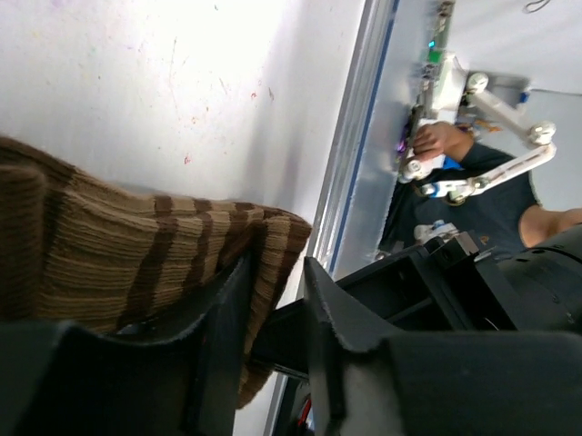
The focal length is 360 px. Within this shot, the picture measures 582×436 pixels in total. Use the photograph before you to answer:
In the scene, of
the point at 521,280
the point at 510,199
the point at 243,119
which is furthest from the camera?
the point at 510,199

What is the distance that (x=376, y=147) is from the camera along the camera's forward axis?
1.296 ft

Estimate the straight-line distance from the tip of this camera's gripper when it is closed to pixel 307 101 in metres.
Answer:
0.089

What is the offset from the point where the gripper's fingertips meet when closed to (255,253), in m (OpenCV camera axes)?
(-0.008, -0.004, -0.004)

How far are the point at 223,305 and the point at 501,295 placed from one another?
109 mm

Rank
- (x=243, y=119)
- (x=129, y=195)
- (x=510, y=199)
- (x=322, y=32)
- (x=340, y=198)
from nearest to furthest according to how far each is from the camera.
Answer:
(x=129, y=195), (x=243, y=119), (x=322, y=32), (x=340, y=198), (x=510, y=199)

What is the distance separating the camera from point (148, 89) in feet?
0.283

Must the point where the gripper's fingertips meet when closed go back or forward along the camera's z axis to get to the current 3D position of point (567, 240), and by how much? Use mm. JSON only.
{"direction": "forward", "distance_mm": 33}

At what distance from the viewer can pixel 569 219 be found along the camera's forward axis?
917 mm

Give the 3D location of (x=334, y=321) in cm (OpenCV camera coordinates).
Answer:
(1.0, 2.3, 8.1)

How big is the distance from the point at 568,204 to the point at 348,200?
226.4cm

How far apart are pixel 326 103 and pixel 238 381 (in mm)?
164

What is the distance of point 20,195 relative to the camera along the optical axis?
62 millimetres

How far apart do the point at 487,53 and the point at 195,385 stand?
7.047 ft

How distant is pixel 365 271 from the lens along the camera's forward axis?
0.153 meters

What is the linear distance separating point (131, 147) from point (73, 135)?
16 millimetres

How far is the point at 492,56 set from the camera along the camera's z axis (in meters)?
1.779

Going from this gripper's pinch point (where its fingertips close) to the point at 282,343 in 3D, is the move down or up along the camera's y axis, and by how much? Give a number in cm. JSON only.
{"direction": "down", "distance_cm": 3.2}

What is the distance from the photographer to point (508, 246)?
3.362ft

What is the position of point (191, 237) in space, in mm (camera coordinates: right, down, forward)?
(-29, 5, 106)

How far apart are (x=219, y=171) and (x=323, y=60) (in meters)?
0.104

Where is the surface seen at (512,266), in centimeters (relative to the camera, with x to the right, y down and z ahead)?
(10.7, 2.2, 16.9)

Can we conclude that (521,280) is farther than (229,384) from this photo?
Yes

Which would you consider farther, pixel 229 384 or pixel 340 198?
pixel 340 198

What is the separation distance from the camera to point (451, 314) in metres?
0.142

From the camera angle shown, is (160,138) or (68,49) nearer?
(68,49)

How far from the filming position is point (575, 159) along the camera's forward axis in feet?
6.533
